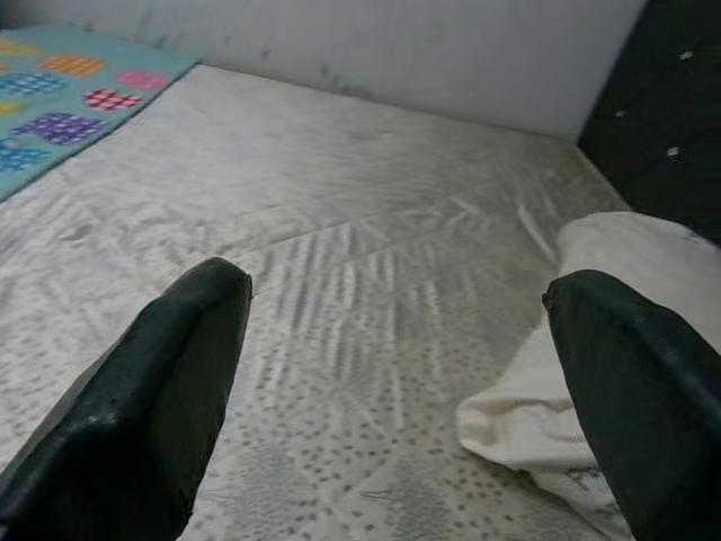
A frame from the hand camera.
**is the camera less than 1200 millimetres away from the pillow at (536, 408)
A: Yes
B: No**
A: Yes

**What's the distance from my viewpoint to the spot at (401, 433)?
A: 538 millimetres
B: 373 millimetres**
A: 538 millimetres

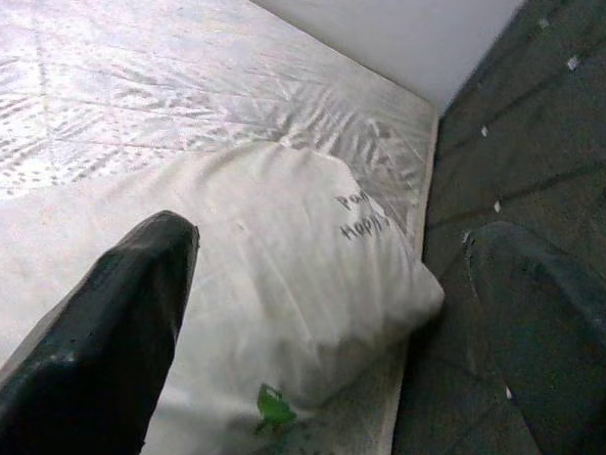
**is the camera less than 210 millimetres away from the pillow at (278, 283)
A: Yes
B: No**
B: No

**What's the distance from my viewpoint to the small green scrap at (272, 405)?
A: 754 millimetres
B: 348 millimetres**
B: 348 millimetres

